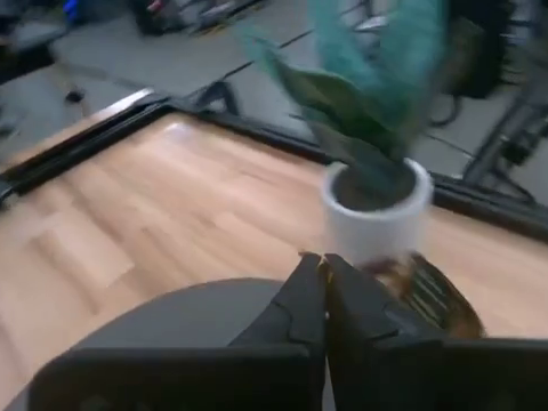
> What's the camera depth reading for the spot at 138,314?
36cm
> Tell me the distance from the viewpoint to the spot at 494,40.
186cm
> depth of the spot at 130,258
43cm
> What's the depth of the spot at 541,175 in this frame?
152cm
